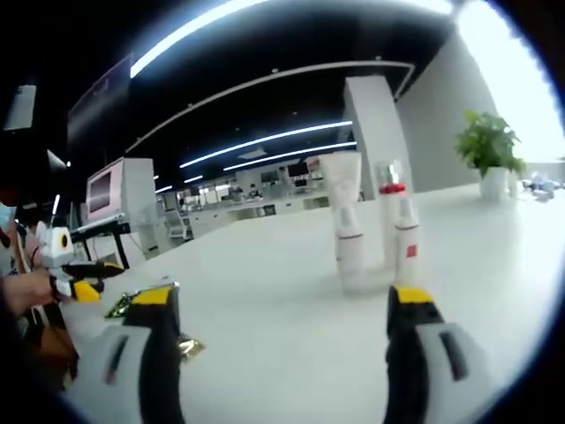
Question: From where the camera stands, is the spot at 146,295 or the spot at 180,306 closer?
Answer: spot at 146,295

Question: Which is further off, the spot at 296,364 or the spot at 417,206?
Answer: spot at 417,206

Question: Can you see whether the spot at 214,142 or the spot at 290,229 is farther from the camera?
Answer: spot at 214,142

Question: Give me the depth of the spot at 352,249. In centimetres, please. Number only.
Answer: 20.0

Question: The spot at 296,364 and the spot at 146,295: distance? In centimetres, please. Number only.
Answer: 13.1

